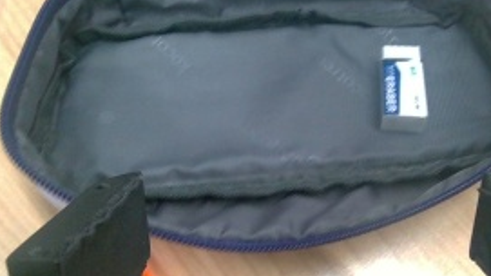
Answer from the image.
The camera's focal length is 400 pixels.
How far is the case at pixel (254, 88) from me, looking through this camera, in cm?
18.5 centimetres

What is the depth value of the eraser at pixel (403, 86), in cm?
17.3 centimetres

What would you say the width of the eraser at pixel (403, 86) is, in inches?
0.7 inches

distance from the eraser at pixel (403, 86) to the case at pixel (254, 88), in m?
0.067 metres

